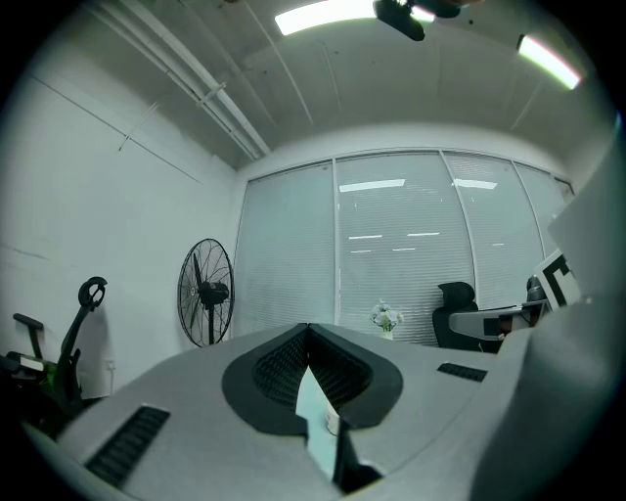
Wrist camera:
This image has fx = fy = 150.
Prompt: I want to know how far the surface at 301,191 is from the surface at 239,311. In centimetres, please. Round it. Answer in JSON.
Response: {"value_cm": 139}

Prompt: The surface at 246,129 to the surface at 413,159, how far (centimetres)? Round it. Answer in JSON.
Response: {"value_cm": 179}

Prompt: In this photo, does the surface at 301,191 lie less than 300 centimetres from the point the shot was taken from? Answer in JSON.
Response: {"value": true}

